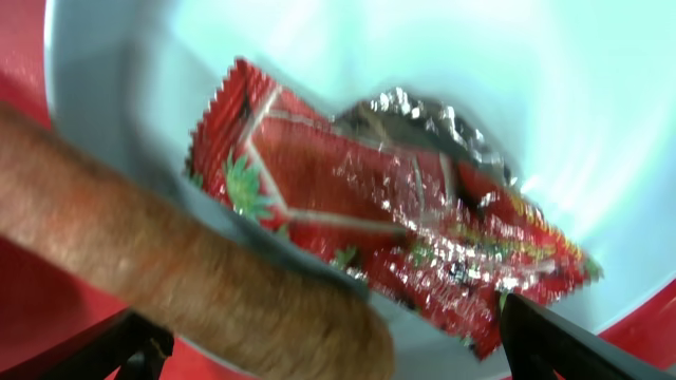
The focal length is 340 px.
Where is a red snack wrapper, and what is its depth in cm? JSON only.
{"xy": [395, 210], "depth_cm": 10.2}
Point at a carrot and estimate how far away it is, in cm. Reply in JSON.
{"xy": [282, 323], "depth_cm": 8.5}
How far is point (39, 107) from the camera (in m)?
0.089
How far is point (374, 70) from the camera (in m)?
0.094
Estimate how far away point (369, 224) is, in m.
0.101
